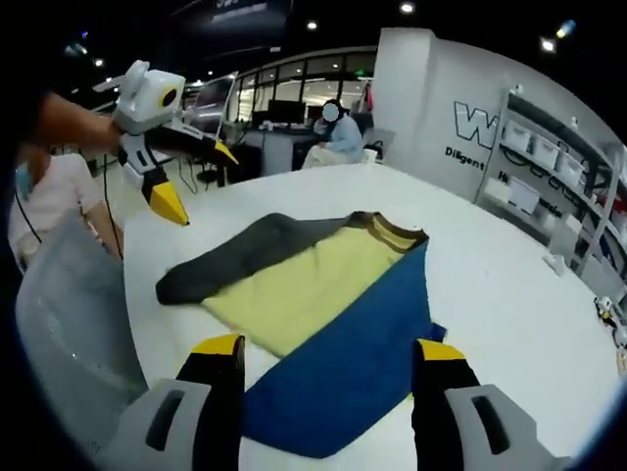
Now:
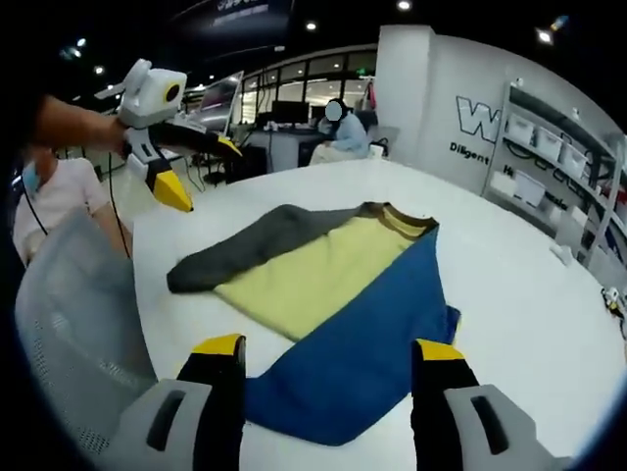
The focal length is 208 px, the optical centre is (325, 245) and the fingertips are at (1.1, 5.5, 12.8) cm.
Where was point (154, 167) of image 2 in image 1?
[150, 178]
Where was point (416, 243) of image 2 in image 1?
[406, 256]
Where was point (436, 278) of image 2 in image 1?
[423, 293]
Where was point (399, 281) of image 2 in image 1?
[387, 295]
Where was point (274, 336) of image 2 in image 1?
[260, 352]
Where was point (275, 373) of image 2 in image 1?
[262, 388]
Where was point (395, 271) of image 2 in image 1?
[383, 285]
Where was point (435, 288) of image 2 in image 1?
[422, 304]
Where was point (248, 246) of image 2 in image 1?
[236, 257]
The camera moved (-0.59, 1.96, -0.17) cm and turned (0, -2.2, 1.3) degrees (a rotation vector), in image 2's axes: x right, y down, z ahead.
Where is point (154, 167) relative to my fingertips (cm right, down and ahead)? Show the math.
Same point in image 1: (150, 178)
Lens distortion: too large to triangulate
Depth ≈ 14.0 cm
Right of the camera ≈ -16.7 cm
Down from the camera ≈ -7.6 cm
Offset = (right, down, depth) − fingertips = (-16.7, -7.6, 14.0) − (1.1, 5.5, 12.8) = (-17.8, -13.1, 1.2) cm
Between the fingers? no
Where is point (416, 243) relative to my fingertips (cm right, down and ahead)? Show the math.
Same point in image 1: (406, 256)
Lens distortion: too large to triangulate
Depth ≈ 31.4 cm
Right of the camera ≈ 14.9 cm
Down from the camera ≈ -0.2 cm
Offset = (right, down, depth) − fingertips = (14.9, -0.2, 31.4) − (1.1, 5.5, 12.8) = (13.8, -5.7, 18.6) cm
Between the fingers? no
